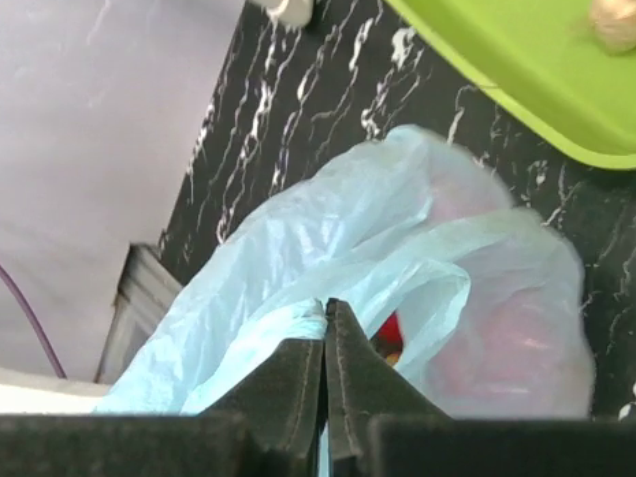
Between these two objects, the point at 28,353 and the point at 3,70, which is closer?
the point at 3,70

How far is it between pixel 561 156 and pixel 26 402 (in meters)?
0.489

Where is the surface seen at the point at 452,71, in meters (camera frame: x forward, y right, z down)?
(0.525, 0.120, -0.149)

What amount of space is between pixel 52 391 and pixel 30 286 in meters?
0.274

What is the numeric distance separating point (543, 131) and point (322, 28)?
1.082ft

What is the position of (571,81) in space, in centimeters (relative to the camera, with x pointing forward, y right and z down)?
(44.8, 19.4, -12.1)

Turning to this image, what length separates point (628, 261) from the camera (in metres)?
0.415

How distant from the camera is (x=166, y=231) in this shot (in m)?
0.790

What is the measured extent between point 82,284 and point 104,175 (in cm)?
15.5

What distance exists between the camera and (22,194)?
69.6 cm

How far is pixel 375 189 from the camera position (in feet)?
0.707

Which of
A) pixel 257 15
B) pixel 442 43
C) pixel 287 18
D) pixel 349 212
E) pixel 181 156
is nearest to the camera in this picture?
pixel 349 212

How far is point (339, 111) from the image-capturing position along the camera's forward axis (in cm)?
60.7

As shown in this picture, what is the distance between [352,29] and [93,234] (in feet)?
1.399

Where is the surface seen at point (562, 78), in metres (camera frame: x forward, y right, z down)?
(0.453, 0.190, -0.124)

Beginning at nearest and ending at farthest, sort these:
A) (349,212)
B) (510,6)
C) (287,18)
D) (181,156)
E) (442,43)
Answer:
(349,212)
(442,43)
(510,6)
(287,18)
(181,156)

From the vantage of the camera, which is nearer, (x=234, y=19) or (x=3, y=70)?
(x=3, y=70)

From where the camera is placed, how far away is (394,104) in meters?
0.562

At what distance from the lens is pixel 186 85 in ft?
2.517

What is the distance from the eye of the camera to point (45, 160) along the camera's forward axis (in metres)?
0.697

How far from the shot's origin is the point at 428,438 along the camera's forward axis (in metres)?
0.033

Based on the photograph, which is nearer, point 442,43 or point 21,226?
point 442,43

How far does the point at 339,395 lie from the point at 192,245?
683 mm
